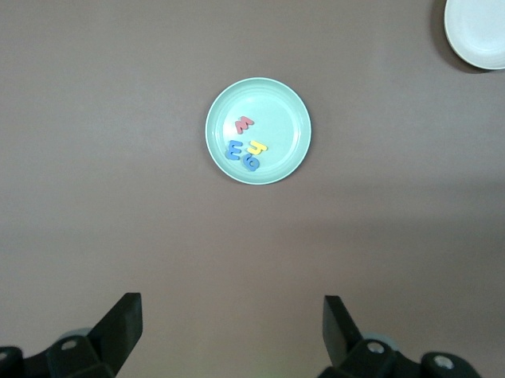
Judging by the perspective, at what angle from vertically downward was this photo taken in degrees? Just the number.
7
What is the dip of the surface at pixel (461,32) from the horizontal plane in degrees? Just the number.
6
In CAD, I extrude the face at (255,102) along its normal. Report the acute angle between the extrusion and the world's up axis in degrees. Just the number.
1
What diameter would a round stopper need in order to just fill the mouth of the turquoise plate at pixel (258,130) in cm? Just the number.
18.8
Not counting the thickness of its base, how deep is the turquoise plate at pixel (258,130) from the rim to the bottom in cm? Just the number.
2.0
